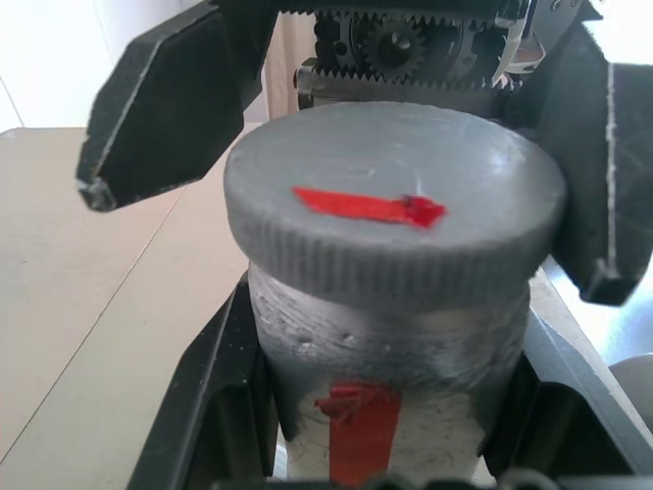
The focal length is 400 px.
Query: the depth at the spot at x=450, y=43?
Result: around 10.2 cm
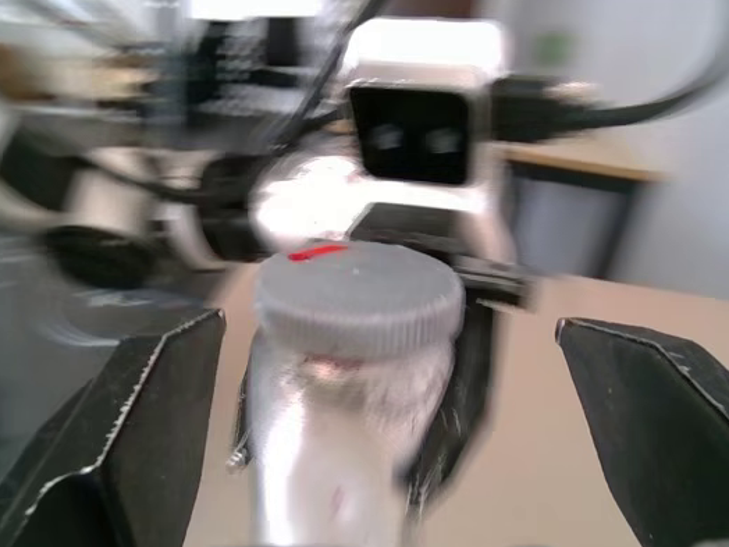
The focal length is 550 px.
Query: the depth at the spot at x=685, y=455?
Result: around 7.1 cm
